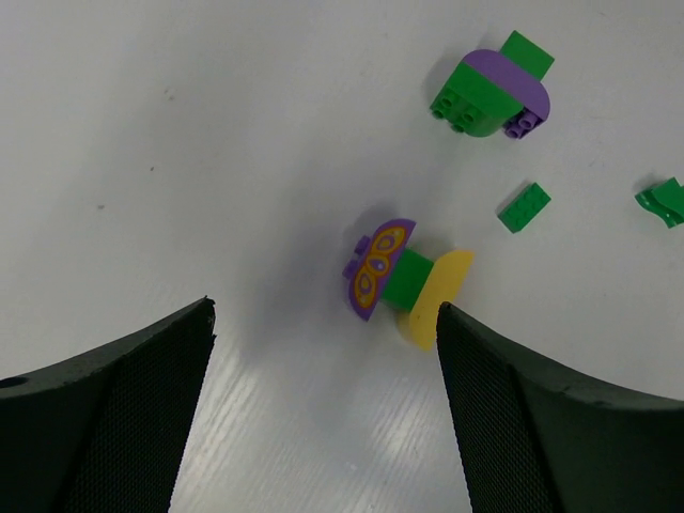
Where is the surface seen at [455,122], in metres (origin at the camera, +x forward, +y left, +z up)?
(0.269, -0.074, 0.088)

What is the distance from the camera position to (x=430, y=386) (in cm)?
26.2

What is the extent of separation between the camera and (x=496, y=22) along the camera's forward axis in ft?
0.95

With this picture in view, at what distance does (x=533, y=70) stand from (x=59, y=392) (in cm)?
28.6

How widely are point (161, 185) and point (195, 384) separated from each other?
168 millimetres

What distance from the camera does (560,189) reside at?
11.08 inches

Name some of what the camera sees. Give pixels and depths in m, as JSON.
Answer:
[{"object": "green-and-purple lego", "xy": [492, 90], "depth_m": 0.251}]

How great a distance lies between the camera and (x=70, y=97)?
0.854 ft

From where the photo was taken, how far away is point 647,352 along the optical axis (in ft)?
0.91

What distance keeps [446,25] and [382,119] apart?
0.08m

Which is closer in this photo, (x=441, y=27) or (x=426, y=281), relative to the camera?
(x=426, y=281)

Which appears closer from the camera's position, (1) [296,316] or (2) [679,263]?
(1) [296,316]

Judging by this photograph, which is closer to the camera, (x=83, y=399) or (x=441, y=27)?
(x=83, y=399)

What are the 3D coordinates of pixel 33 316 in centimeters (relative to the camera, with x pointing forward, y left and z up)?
(24.6, 18.3, -3.4)

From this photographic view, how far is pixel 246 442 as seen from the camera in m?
0.25

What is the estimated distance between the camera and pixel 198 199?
10.27 inches

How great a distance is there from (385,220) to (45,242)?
8.23 inches

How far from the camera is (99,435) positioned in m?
0.08
